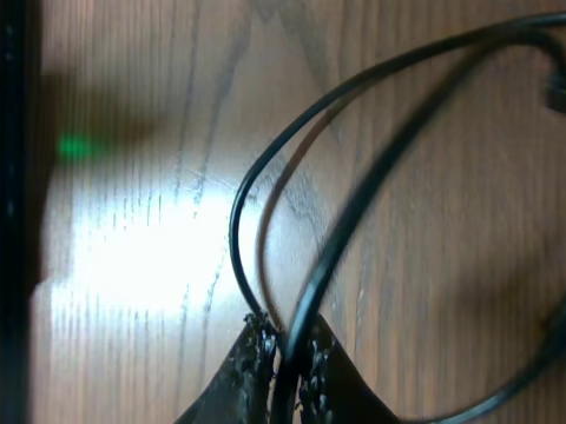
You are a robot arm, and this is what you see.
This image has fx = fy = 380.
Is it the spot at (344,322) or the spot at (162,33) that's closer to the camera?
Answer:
the spot at (344,322)
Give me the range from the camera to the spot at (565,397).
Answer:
149 mm
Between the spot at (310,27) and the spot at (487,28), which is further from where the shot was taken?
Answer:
the spot at (310,27)
